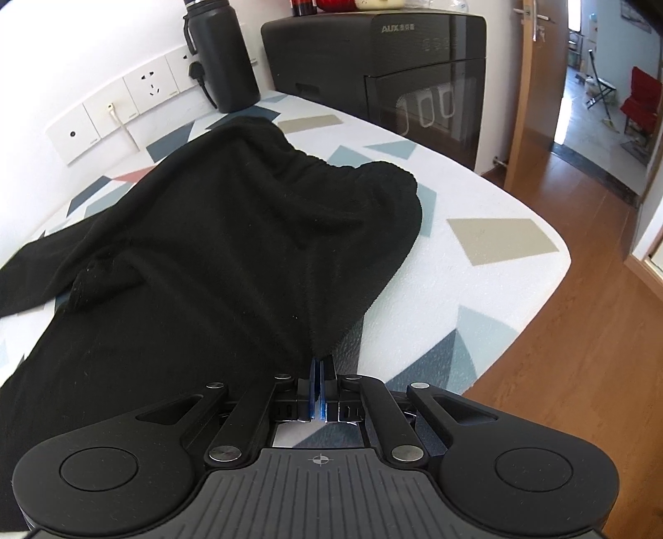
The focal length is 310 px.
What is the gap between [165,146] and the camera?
16.87 inches

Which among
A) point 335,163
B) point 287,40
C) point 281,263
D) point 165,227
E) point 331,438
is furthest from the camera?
point 287,40

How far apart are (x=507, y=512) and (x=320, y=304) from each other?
134 mm

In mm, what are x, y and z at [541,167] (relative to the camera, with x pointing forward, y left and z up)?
(1293, -1269, 690)

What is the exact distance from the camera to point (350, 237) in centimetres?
17.9

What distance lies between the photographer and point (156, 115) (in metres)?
0.449

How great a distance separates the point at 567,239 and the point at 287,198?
1384 mm

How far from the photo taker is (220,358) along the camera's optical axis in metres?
0.151

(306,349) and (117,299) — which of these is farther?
(117,299)

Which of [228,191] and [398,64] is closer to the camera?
[228,191]

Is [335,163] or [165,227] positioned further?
[335,163]

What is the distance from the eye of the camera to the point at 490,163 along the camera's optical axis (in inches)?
45.64

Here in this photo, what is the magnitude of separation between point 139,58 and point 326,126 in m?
0.377

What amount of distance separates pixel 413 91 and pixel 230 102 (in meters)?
0.300

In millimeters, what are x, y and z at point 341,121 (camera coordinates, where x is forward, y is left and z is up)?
(354, -33, 216)

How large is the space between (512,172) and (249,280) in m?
1.422

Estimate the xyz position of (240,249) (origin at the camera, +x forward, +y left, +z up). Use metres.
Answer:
(0.186, 0.046, 0.025)

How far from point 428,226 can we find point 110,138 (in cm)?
55.1

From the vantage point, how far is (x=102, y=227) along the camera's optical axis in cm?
21.5

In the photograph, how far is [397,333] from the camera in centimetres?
17.2

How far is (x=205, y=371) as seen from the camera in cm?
14.8

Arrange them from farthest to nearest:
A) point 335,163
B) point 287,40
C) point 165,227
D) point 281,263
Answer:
point 287,40, point 335,163, point 165,227, point 281,263

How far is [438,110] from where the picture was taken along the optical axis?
0.422 m
